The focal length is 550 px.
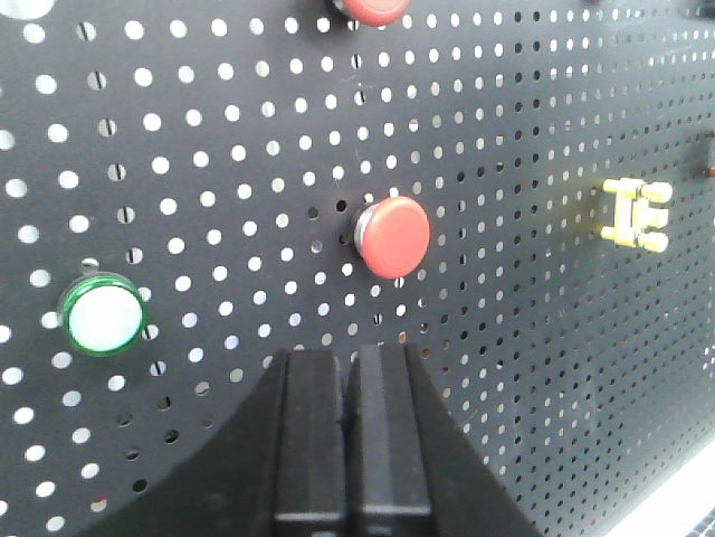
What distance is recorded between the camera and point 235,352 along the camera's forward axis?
0.823ft

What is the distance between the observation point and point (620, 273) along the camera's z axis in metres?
0.43

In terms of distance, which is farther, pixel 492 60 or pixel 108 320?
pixel 492 60

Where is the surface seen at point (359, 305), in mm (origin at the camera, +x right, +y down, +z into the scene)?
(7, 32, 288)

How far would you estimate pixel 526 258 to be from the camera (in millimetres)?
361

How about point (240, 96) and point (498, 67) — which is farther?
point (498, 67)

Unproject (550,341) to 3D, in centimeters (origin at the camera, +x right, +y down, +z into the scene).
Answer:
(14.5, 6.9, 39.2)

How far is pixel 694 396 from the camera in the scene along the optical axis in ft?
1.81

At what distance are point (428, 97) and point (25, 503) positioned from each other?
0.834ft

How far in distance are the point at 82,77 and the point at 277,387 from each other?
15.7 centimetres

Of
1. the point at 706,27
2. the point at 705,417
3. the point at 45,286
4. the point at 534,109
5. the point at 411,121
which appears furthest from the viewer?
the point at 705,417

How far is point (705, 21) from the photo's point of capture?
0.44 m

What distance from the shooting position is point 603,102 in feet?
1.24

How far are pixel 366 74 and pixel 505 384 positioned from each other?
0.745ft

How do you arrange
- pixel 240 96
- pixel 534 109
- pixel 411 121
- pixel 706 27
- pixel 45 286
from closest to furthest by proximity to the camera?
1. pixel 45 286
2. pixel 240 96
3. pixel 411 121
4. pixel 534 109
5. pixel 706 27

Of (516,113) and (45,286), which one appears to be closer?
(45,286)

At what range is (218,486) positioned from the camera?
0.07 meters

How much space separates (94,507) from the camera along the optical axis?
22.7 cm

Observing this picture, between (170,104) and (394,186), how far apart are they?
12.0cm

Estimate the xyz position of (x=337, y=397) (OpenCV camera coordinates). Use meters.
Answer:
(-0.001, 0.026, 0.092)

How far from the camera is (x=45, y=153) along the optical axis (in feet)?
0.64

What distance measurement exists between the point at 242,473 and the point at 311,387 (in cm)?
2.5

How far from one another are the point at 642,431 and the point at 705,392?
0.12 metres
